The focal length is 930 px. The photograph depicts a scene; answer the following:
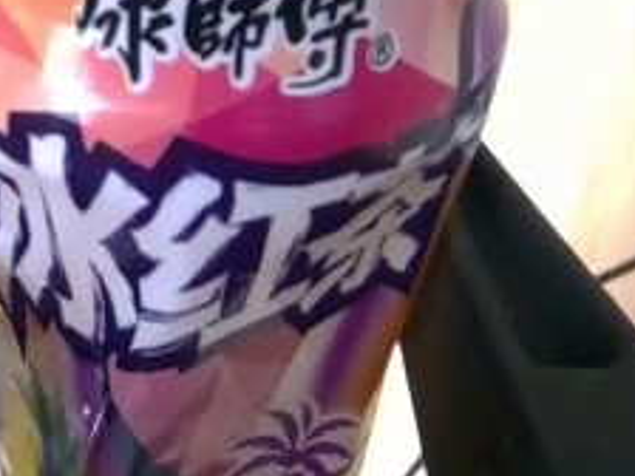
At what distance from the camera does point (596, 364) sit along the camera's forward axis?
0.298 feet

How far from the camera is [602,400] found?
8.4 cm

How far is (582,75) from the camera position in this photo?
546mm

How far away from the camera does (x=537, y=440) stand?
0.08 metres

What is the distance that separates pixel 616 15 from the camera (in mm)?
526

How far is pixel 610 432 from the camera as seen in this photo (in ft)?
0.27

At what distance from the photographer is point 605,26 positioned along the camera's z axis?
52.9 centimetres
